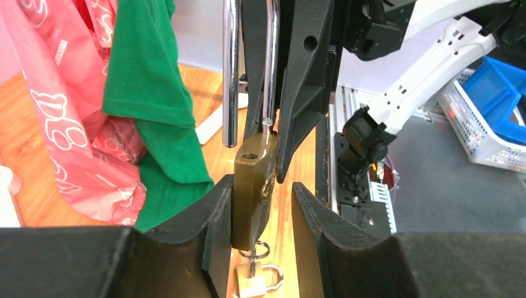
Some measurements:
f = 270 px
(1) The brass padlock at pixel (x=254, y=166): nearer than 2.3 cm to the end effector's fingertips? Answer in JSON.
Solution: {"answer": false}
